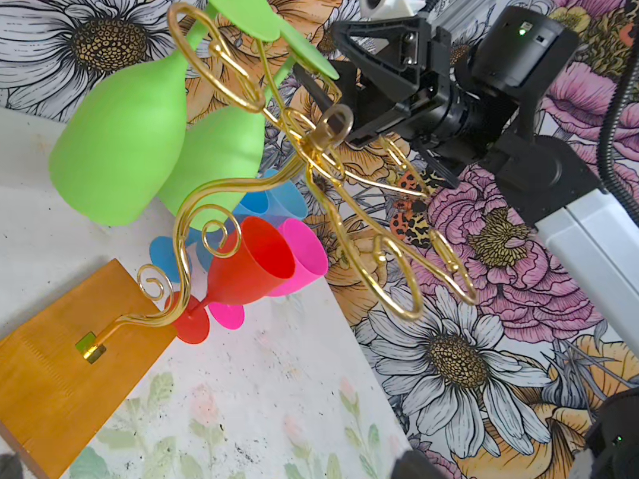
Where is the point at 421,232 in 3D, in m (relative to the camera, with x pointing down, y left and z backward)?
(-0.011, -0.191, -0.902)

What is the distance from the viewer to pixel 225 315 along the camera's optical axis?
0.590 m

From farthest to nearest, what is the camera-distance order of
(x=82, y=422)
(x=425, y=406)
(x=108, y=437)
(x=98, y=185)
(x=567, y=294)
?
(x=425, y=406)
(x=567, y=294)
(x=108, y=437)
(x=82, y=422)
(x=98, y=185)

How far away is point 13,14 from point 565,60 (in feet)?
1.840

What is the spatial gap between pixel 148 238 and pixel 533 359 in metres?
0.682

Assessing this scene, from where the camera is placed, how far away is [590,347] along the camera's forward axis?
77.6 cm

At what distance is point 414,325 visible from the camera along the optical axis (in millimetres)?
900

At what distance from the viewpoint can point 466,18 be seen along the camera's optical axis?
2.856ft

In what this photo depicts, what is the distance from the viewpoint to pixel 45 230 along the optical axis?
0.413 metres

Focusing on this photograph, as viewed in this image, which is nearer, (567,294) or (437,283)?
(567,294)

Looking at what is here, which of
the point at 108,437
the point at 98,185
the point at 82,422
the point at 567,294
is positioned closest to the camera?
the point at 98,185

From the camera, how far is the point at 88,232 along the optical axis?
461 mm

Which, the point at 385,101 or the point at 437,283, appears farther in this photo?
the point at 437,283

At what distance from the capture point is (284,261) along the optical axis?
1.619ft

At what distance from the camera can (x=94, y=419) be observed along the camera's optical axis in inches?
13.14

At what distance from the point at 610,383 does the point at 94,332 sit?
0.779m

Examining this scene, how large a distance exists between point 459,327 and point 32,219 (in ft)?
2.514

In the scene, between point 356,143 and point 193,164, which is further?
point 356,143

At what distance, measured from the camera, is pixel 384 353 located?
92.6 cm

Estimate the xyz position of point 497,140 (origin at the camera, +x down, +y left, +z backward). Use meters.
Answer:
(-0.083, -0.151, -0.423)

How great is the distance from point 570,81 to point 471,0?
8.67 inches

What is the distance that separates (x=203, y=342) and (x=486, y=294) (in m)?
0.551

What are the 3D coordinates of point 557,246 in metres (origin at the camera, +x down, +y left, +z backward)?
(0.006, -0.194, -0.416)
